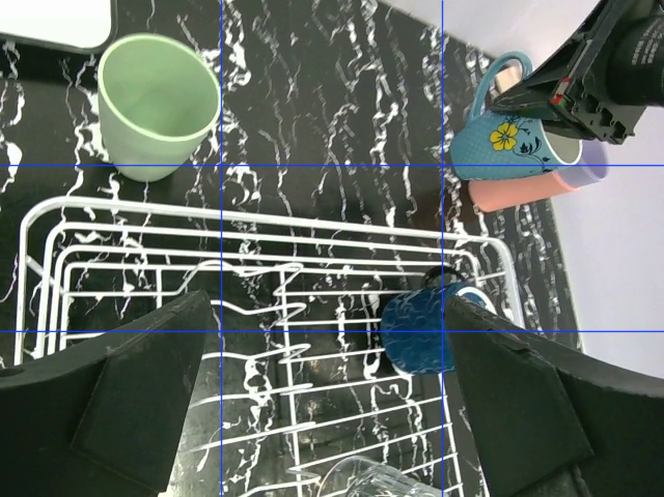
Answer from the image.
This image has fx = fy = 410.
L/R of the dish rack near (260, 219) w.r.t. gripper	left
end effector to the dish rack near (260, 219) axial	19.2 cm
